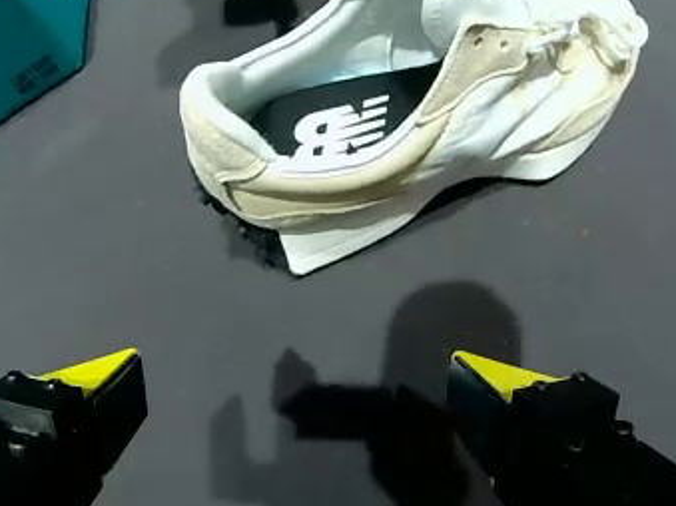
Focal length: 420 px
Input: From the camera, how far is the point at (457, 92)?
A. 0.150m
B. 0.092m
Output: A
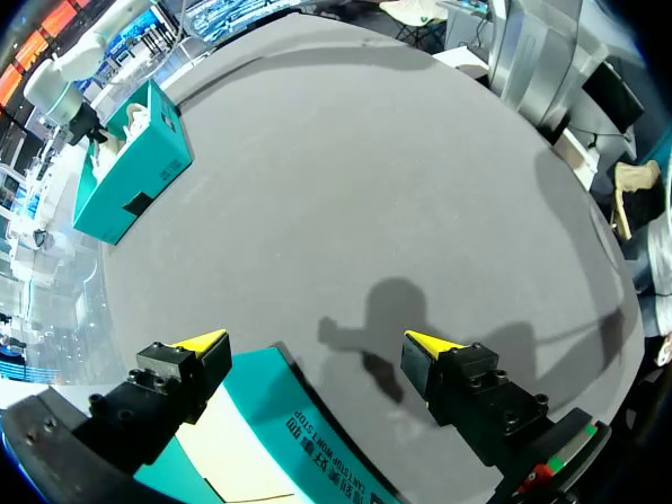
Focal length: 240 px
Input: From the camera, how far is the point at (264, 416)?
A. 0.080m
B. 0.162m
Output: B
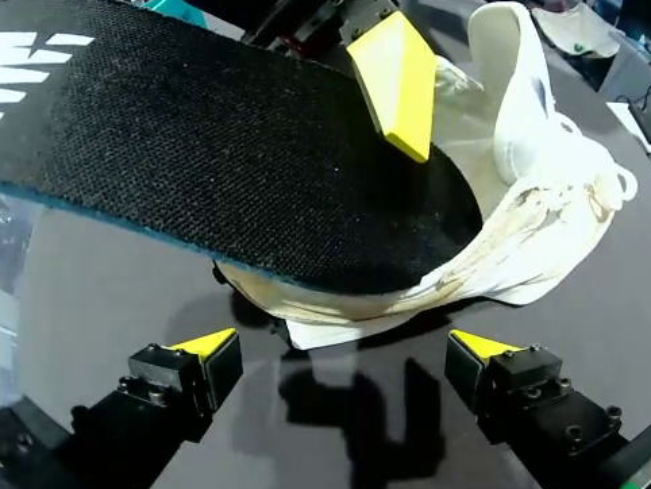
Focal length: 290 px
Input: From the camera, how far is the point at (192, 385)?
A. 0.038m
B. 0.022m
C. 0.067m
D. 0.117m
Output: C
